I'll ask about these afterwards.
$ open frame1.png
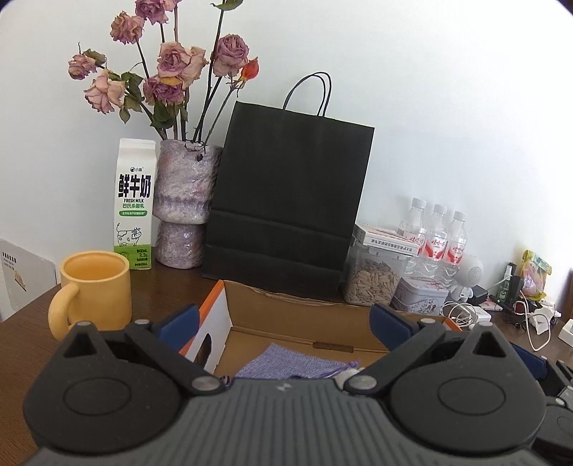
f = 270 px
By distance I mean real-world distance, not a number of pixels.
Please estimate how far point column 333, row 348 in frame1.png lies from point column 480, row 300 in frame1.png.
About 19.7 inches

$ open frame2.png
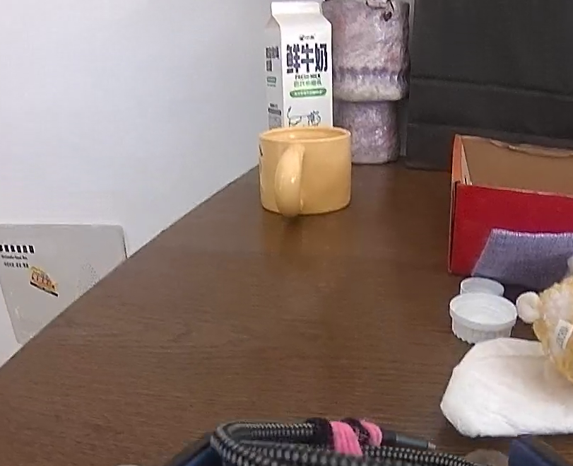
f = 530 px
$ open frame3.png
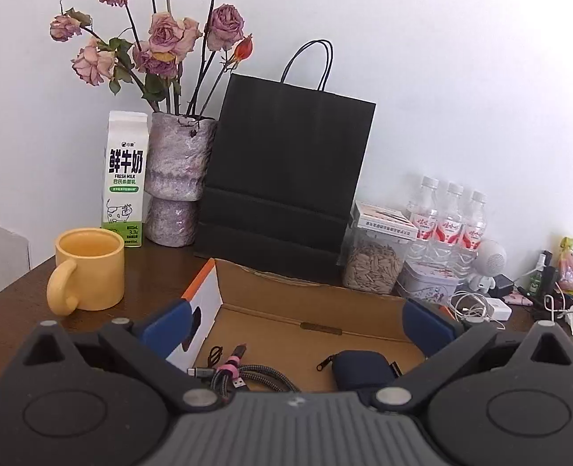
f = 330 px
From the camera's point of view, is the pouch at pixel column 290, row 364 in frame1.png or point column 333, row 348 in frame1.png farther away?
Point column 333, row 348 in frame1.png

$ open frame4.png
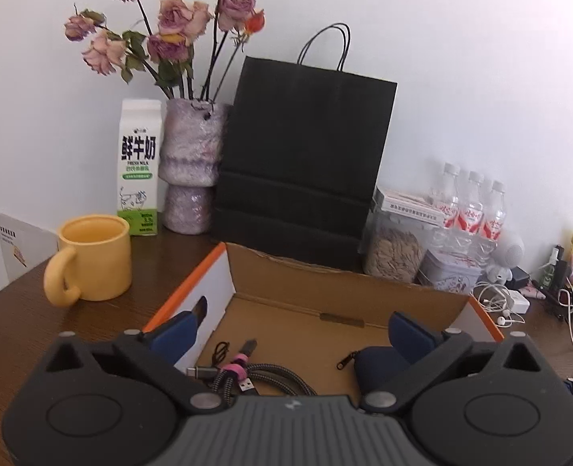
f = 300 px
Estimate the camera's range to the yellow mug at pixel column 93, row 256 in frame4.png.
About 10.9 inches

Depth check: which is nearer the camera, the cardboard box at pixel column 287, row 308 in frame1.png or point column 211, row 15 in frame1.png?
The cardboard box at pixel column 287, row 308 in frame1.png

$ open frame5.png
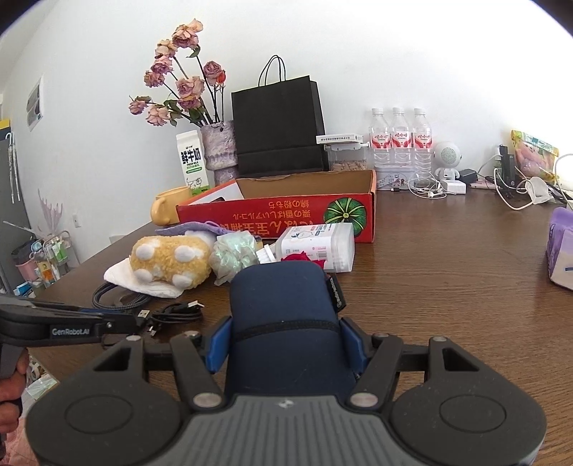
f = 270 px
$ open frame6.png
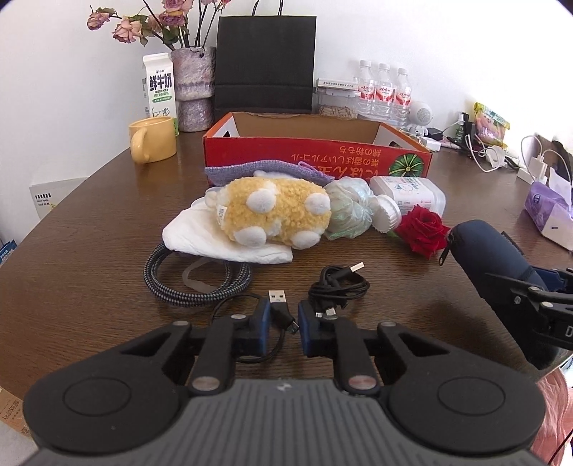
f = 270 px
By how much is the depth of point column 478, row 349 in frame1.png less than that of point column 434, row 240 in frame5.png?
10.5 inches

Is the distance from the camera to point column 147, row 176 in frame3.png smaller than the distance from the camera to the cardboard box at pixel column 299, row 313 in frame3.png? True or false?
False

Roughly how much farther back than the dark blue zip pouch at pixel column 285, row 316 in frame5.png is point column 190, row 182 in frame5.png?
About 25.0 inches

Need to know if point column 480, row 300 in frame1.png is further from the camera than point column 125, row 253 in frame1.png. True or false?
True

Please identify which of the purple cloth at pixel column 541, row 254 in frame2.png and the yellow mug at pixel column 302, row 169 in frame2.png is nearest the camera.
The purple cloth

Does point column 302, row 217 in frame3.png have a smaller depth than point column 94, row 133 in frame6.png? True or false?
True

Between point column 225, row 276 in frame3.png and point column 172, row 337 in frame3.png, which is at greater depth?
Point column 225, row 276 in frame3.png

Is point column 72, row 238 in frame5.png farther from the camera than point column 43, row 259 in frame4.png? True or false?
True

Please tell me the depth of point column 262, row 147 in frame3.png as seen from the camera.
About 21.0 inches

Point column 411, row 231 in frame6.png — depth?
About 9.8 inches

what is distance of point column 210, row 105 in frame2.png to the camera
About 35.7 inches

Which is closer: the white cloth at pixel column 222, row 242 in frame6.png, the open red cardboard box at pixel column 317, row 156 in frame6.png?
The white cloth

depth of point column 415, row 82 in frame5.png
About 23.0 inches

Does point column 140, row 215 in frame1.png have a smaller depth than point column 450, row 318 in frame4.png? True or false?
False

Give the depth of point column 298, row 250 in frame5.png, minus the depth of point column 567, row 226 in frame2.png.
-1.9 inches

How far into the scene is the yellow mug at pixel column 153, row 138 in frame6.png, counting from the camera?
About 16.8 inches

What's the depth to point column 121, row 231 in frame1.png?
About 15.8 inches

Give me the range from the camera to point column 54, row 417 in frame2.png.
About 9.7 inches

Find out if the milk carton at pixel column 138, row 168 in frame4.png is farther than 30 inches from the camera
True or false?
False

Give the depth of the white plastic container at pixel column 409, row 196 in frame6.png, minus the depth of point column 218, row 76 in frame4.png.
-9.4 inches

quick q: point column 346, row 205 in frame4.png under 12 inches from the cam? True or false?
False

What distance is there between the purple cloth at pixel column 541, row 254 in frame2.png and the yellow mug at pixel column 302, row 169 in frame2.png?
About 9.5 inches

